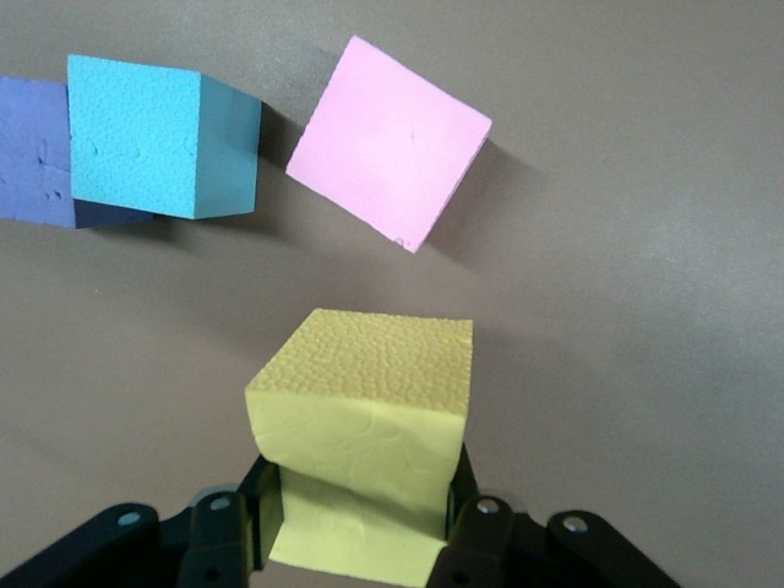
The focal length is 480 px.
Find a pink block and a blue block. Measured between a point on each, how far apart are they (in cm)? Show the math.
Pink block: at (390, 141), depth: about 18.7 cm
Blue block: at (159, 141), depth: about 19.7 cm
Difference in the image plane: about 9.7 cm
Depth difference = 19.7 - 18.7 = 1.0 cm
Straight-line distance = sqrt(difference in the image plane^2 + depth difference^2) = sqrt(9.7^2 + 1.0^2) = 9.8 cm
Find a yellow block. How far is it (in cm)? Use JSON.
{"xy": [368, 429], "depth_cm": 12.5}
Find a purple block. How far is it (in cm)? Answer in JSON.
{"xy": [38, 153], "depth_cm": 20.8}
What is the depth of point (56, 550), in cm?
9.6
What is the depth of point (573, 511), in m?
0.111
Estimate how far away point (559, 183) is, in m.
0.239
